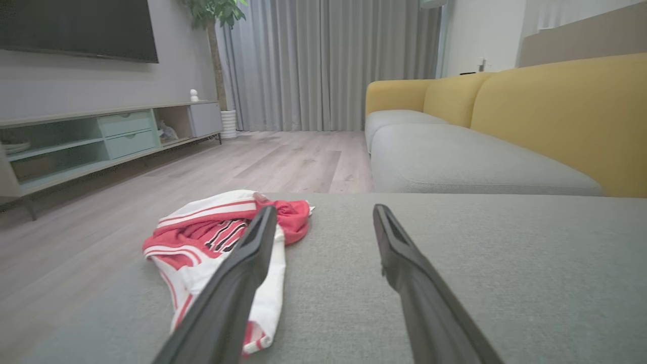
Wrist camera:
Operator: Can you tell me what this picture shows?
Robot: A robot gripper's two dark fingers reach over a grey surface with a crumpled red and white garment on it, in a living room with a sofa, a low cabinet and a wall-mounted screen.
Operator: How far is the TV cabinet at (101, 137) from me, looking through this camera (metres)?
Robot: 1.56
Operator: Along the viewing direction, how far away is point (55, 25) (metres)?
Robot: 1.41
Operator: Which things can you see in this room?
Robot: I can see a crumpled garment, a sofa, a low cabinet, a wall-mounted screen, a potted plant, curtains and two gripper fingers.
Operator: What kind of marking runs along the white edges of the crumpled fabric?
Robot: Red stripes
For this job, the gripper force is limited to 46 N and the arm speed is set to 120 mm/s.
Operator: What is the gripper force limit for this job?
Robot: The gripper force is limited to 46 N.
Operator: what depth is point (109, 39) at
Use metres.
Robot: 1.78
